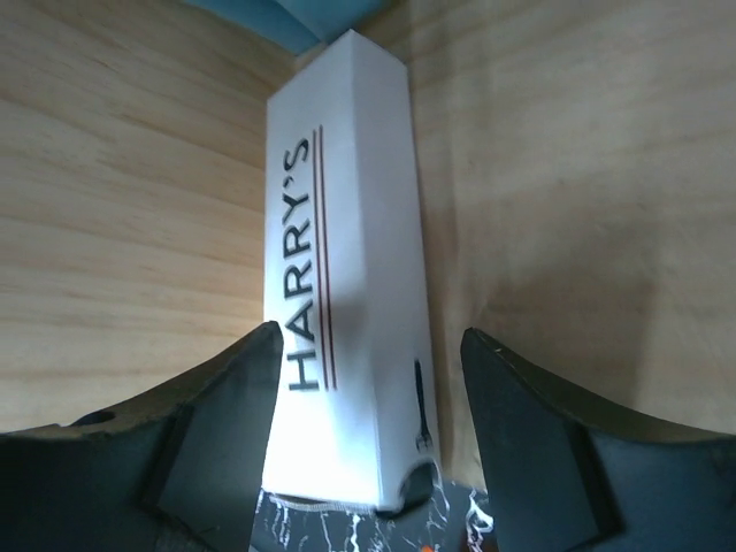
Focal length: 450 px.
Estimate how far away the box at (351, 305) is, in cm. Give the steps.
Actual span ≈ 16.3 cm
Opposite edges: (351, 31), (351, 505)
Span in pixels = 505 − 31 = 474 px
Distance = focal length × actual span ÷ span in pixels = 450 × 16.3 ÷ 474 = 15.5 cm
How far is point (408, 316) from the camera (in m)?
0.154
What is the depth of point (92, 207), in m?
0.177
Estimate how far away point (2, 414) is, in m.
0.155
